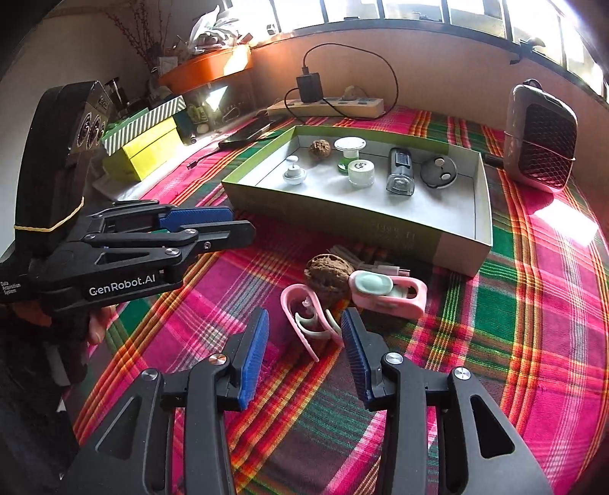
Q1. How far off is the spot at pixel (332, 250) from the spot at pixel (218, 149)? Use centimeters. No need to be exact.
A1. Straight line: 35 centimeters.

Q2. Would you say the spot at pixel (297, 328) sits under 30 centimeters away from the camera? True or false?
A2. true

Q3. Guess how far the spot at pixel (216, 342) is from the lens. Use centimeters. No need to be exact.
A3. Approximately 15 centimeters.

